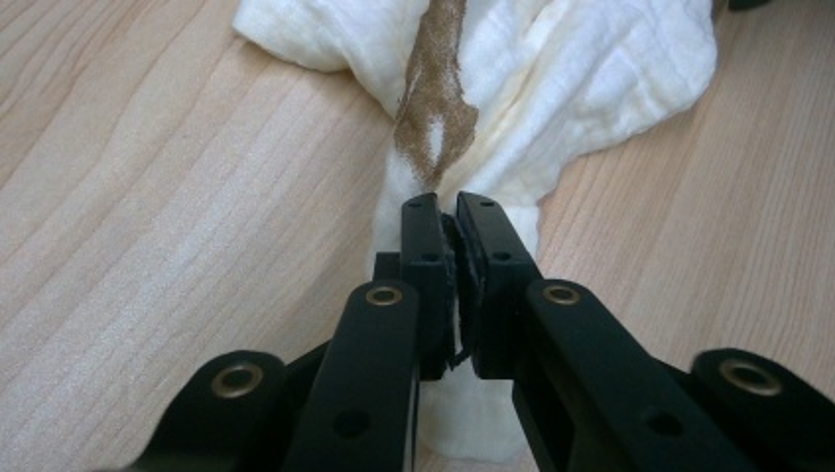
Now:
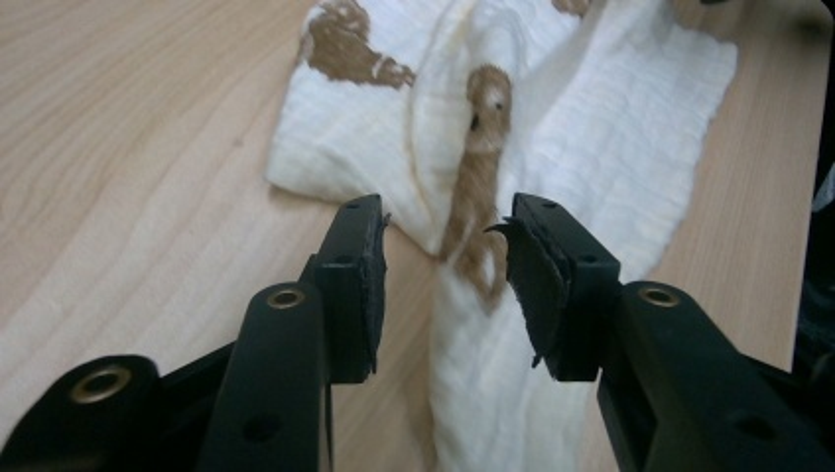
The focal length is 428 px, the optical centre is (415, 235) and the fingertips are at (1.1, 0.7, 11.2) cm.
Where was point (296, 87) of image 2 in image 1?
out of view
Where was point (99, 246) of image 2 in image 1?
[73, 149]
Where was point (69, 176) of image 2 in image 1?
[34, 64]
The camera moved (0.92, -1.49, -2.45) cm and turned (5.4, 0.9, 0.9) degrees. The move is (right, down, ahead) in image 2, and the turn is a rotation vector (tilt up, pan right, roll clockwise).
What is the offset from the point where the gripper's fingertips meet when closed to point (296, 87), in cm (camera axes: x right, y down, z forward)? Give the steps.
Same point in image 1: out of view, so can't triangulate
Depth ≈ 16.9 cm
Right of the camera = (x - centre x) · depth / focal length = (296 - 415) · 16.9 / 428 = -4.7 cm
Down from the camera = (y - centre y) · depth / focal length = (87 - 235) · 16.9 / 428 = -5.8 cm
From the fingertips = (right, down, depth) - fingertips = (-4.7, -5.8, 16.9) - (1.1, 0.7, 11.2) = (-5.8, -6.5, 5.7) cm
Would the fingertips close on that exact spot? no
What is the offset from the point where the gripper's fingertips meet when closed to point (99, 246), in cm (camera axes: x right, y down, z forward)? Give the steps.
Same point in image 1: (73, 149)
Lens distortion: small
Without the rotation = (73, 149) rotated by (-5.4, -0.9, -0.9) degrees = (66, 195)
Parallax in y = 195 - 246 = -51 px
Pixels from centre = 195 - 235 = -40 px
Depth = (focal length · move down - pixels from centre · move ahead) / parallax = (428 · (-1.49) - (-40) · (-2.45)) / (-51) = (-637.72 - 98) / (-51) = -735.72 / (-51) = 14.4 cm
Right of the camera ≈ -10.8 cm
Down from the camera ≈ 0.4 cm
From the fingertips = (right, down, depth) - fingertips = (-10.8, 0.4, 14.4) - (1.1, 0.7, 11.2) = (-11.9, -0.3, 3.2) cm
Would the fingertips close on that exact spot? no
